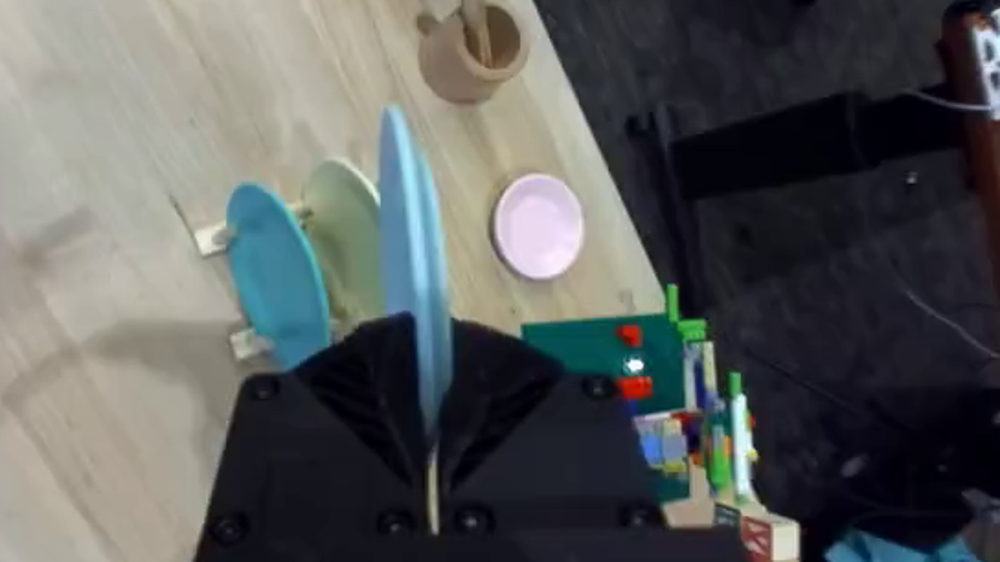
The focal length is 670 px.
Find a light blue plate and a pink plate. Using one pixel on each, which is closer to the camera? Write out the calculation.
Light blue plate: at (272, 258), depth: about 36.8 cm
Pink plate: at (537, 221), depth: about 51.8 cm
Depths: 36.8 < 51.8
Closer: light blue plate
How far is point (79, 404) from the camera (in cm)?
39.6
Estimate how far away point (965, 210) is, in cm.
225.0
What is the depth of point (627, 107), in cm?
164.8
